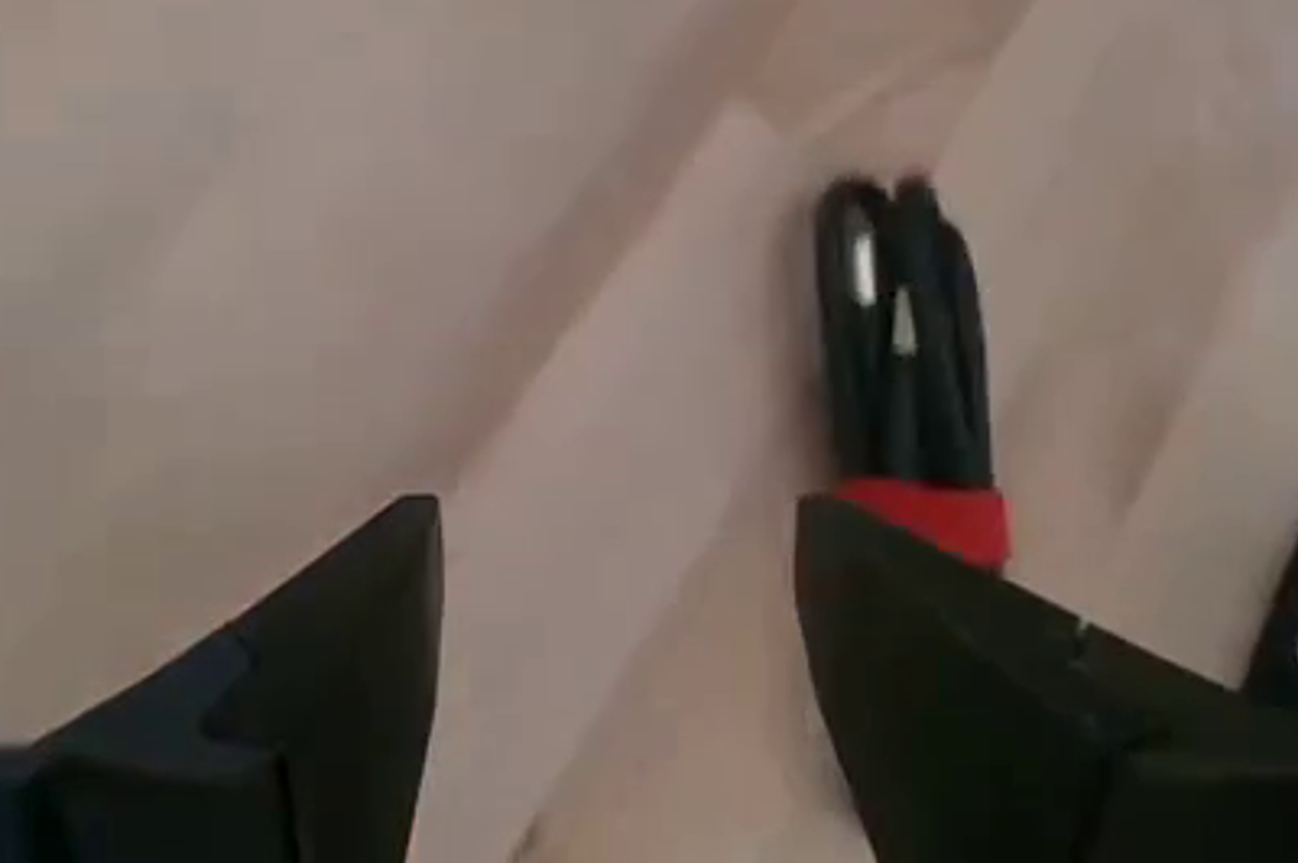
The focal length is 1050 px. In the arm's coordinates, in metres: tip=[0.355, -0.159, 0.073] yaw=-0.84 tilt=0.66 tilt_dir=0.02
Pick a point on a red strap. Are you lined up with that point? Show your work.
Red strap: at (952, 517)
Spot straight below the gripper: (397, 536)
Gap right in the image: about 0.096 m
Gap up in the image: about 0.002 m
Image right, in the arm's axes = (cos(yaw), sin(yaw)) = (cos(-0.84), sin(-0.84)) = (0.667, -0.745)
Image up, in the arm's axes = (-sin(yaw), cos(yaw)) = (0.745, 0.667)
Move = gap right * image right + gap up * image up = 0.096 * (0.667, -0.745) + 0.002 * (0.745, 0.667) = (0.066, -0.070) m
Goal = tip + move = (0.355, -0.159) + (0.066, -0.070) = (0.421, -0.229) m
Length of the move = sqrt(0.066^2 + (-0.070)^2) = 0.096 m
Lined up (within 0.02 m)? 0.096 >= 0.02, so no
